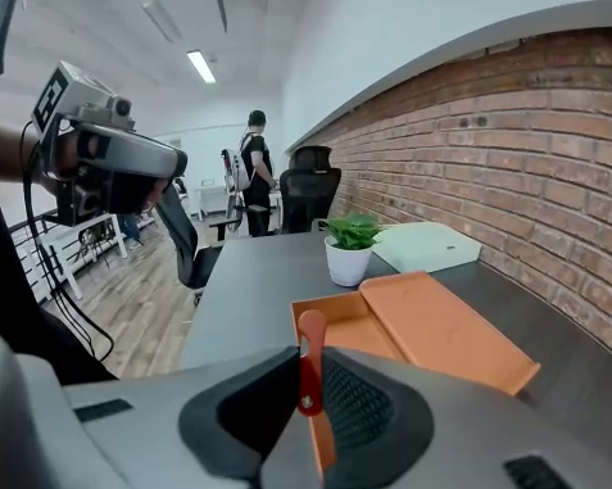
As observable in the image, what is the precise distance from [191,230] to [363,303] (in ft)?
4.35

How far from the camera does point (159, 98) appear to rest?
3.22 m

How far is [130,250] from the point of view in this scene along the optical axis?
2741 millimetres

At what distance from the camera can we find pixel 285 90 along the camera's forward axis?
3317 millimetres

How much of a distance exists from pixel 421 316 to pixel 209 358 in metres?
0.33

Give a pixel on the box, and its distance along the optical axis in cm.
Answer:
[349,326], 31.8 cm

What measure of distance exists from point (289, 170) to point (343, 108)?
611 millimetres

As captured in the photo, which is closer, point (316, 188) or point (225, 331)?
point (225, 331)

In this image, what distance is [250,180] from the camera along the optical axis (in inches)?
73.04

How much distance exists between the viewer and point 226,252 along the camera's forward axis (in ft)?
2.12

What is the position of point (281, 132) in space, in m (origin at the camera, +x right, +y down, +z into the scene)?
(-0.566, -2.591, 4.150)

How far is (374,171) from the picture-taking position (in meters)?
1.13

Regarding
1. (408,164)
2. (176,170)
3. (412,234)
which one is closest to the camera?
(176,170)

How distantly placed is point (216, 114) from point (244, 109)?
65.9 centimetres

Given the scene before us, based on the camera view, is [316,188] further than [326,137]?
No

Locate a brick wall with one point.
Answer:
(562, 162)

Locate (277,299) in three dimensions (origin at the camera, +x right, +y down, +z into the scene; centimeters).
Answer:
(-6.1, 11.8, 40.4)

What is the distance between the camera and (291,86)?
2.68 meters

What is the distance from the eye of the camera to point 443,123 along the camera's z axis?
585 millimetres
